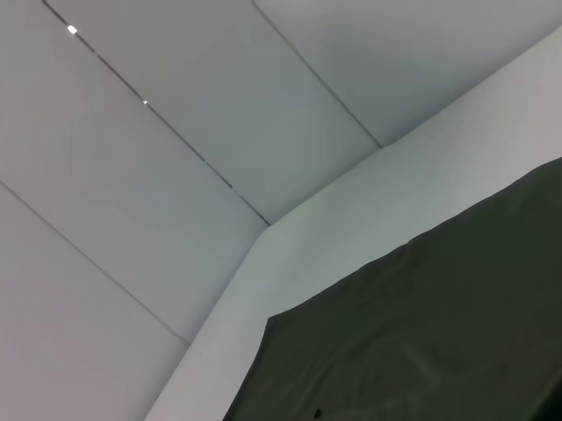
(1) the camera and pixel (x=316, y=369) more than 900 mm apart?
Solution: no
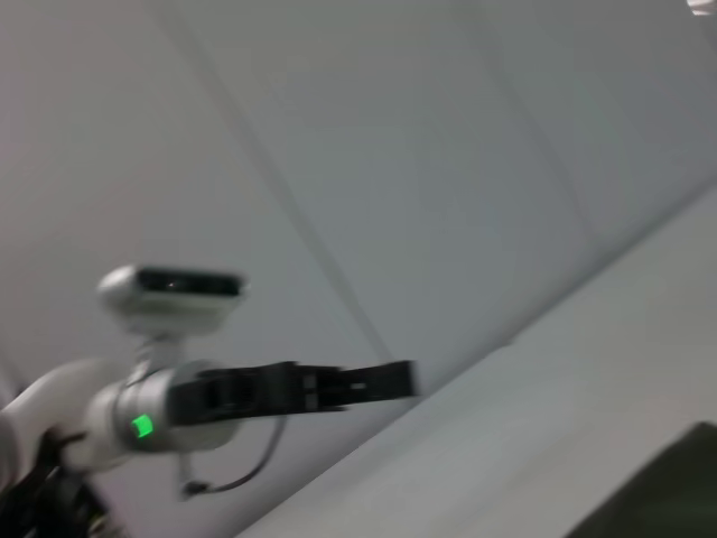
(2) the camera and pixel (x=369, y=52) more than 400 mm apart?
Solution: yes
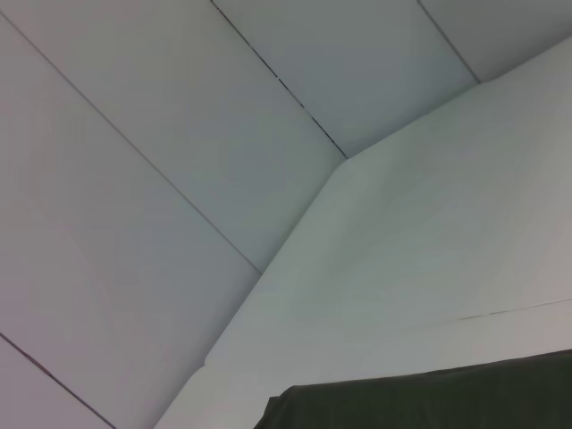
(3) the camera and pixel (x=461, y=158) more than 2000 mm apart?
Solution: no
